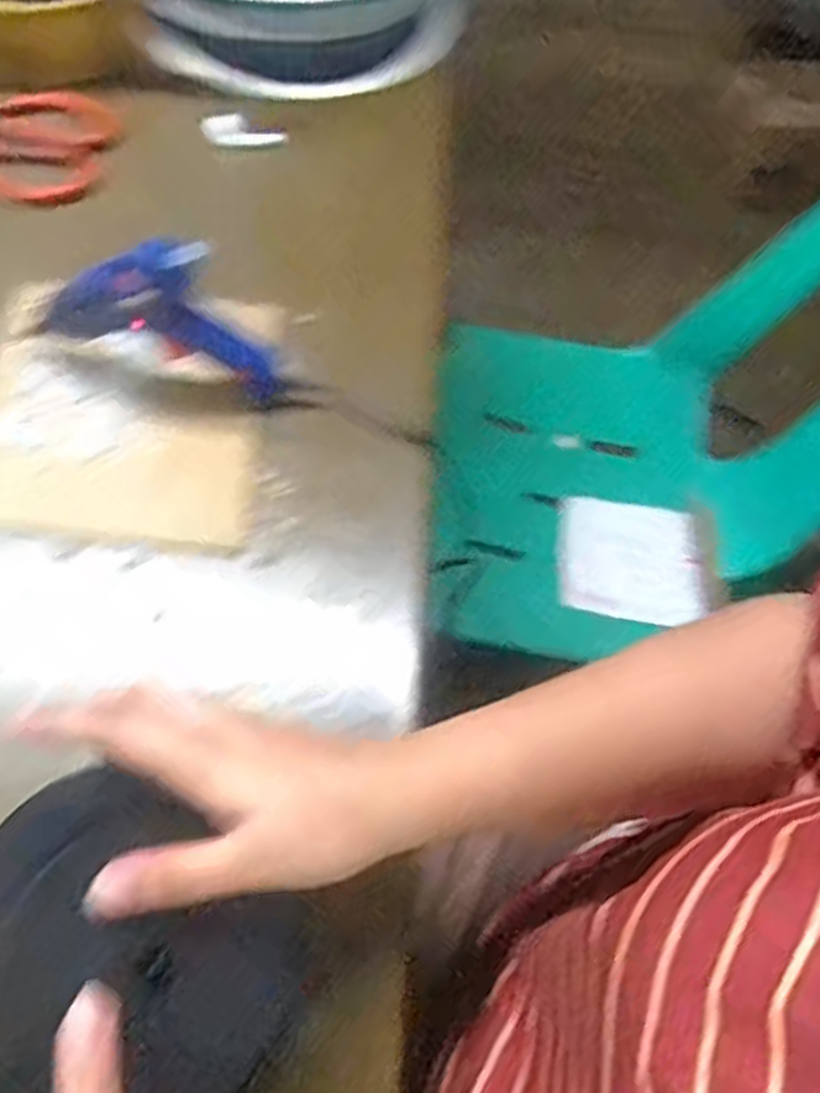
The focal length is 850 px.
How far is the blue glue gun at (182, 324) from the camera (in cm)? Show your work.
Endpoints: (46, 304), (290, 385)
Real size ≈ 13.7 cm
Size in the image = √((290 − 46)² + (385 − 304)²) = 257 px
Distance from the camera = focal length × real size / size in the image = 850 × 13.7 / 257 = 45.3 cm
